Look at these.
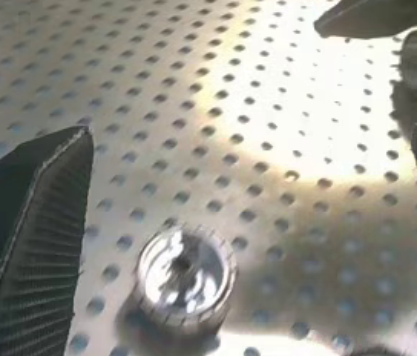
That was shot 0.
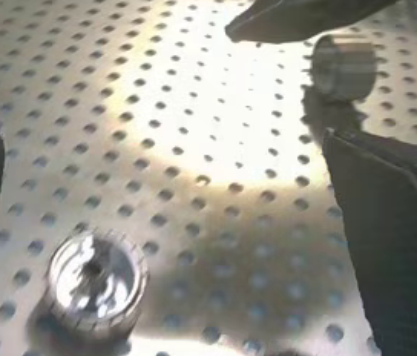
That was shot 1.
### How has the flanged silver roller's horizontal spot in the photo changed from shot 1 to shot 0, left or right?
right

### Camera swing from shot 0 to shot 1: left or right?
right

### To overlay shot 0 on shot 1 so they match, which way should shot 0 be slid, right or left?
left

